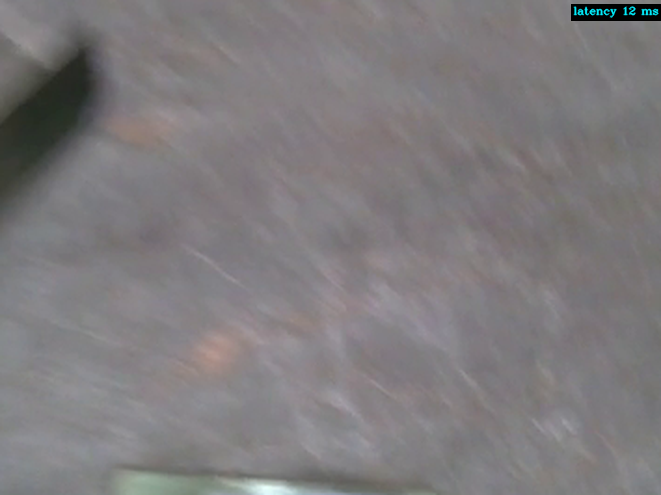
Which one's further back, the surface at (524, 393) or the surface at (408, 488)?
surface at (524, 393)
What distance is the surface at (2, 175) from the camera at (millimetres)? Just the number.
246
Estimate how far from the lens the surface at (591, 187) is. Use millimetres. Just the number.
468
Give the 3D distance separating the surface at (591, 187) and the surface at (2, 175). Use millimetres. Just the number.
351
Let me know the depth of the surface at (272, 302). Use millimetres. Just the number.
328
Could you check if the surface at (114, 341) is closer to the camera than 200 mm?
no
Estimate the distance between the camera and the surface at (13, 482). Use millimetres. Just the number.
251
